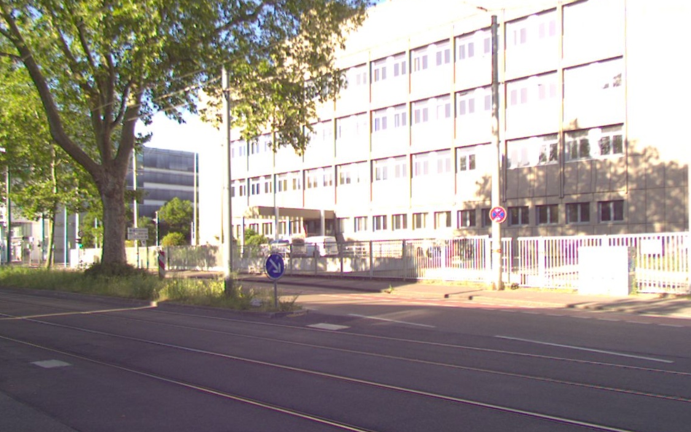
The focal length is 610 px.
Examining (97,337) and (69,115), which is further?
(69,115)

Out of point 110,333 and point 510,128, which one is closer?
point 110,333

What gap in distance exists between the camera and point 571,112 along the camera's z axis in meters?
46.1

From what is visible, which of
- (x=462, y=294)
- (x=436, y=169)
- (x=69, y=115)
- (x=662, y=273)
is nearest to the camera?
(x=462, y=294)

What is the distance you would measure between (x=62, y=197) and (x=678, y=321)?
2909cm

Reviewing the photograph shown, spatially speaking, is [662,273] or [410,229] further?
[410,229]

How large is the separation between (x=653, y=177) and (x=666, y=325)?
32.9 metres

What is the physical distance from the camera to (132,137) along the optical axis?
84.2ft

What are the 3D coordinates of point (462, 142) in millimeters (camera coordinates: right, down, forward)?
(9854, -5920, 52112)

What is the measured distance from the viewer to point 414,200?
2176 inches

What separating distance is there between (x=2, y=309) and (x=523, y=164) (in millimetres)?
43211

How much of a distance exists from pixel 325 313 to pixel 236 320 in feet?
7.46

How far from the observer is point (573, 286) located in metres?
21.6

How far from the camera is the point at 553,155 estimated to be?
184 ft

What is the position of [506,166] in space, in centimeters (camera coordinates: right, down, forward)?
(1289, -381, 4970)

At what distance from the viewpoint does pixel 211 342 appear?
10283 mm

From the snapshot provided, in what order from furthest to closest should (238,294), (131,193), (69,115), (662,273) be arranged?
1. (131,193)
2. (69,115)
3. (662,273)
4. (238,294)

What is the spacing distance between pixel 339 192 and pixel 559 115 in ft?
75.1

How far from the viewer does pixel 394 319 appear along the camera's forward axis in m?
13.8

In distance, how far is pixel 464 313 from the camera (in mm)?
15412

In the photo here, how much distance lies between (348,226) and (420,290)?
36640 mm

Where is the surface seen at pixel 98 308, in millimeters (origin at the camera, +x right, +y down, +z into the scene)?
(-7181, 2632, 17591)

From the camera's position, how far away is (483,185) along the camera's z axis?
50898mm
